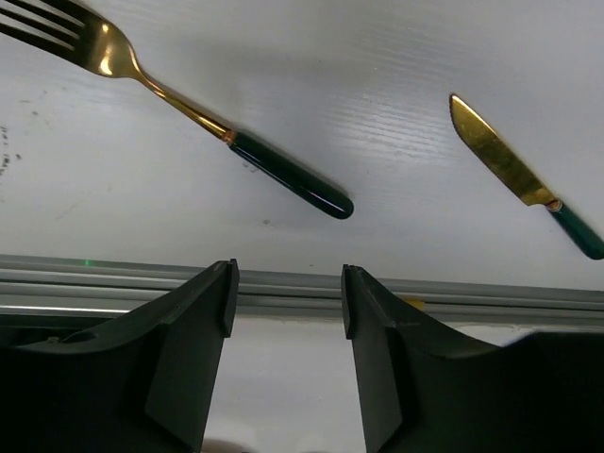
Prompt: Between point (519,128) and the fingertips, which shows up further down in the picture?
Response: The fingertips

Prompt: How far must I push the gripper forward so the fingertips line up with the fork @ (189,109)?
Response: About 72 millimeters

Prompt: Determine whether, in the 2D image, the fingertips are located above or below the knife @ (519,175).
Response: Below

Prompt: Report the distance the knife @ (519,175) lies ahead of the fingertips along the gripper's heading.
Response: About 86 millimeters

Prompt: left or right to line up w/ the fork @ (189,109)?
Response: Left

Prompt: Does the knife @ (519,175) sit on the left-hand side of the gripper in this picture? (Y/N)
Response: N

